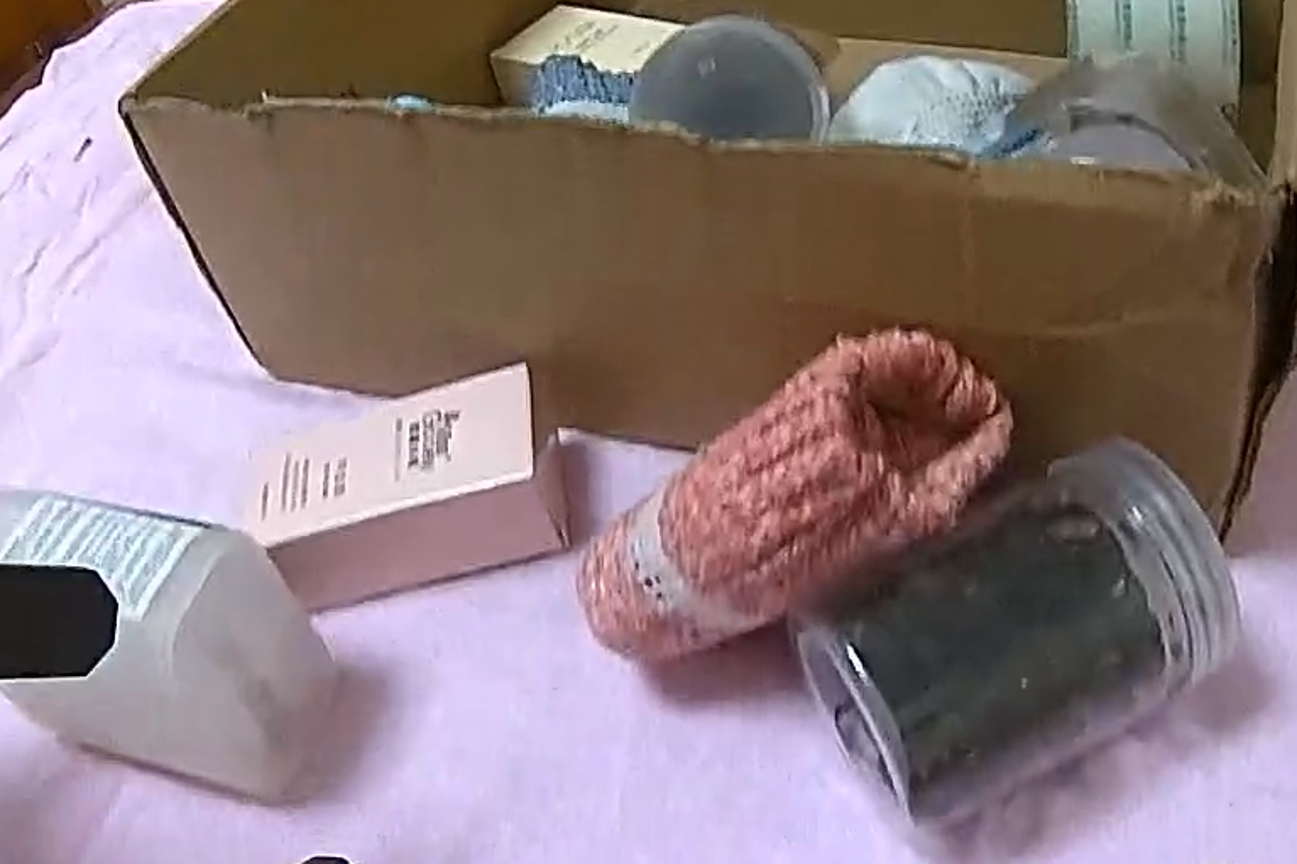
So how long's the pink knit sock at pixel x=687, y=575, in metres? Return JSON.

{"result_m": 0.094}

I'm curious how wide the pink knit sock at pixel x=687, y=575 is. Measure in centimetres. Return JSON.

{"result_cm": 3.5}

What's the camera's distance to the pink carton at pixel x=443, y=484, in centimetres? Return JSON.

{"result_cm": 29.2}

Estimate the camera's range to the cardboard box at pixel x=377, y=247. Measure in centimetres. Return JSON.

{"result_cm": 29.5}

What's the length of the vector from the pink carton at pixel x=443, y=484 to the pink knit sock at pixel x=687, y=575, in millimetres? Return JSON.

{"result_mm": 82}

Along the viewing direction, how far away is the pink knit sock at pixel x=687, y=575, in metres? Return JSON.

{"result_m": 0.243}

